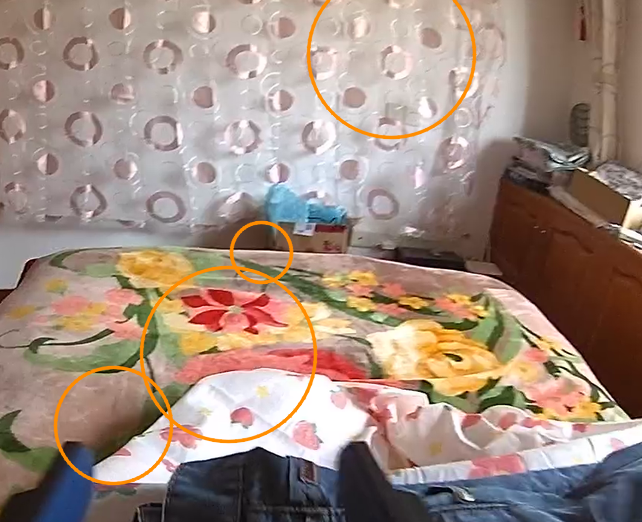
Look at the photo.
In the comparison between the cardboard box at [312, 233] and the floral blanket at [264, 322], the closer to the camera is the floral blanket.
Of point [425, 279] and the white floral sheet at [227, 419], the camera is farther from point [425, 279].
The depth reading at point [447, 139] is 191 centimeters.
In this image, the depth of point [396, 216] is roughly 200 centimeters.
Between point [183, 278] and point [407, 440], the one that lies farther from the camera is point [183, 278].
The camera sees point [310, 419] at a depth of 62 centimeters.
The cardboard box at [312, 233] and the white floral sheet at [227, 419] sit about 121 centimeters from each other.
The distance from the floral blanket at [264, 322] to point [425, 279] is 57 centimeters.
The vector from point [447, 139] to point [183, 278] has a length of 136 centimeters.
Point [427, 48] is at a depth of 176 centimeters.
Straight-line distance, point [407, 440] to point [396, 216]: 149 centimeters.
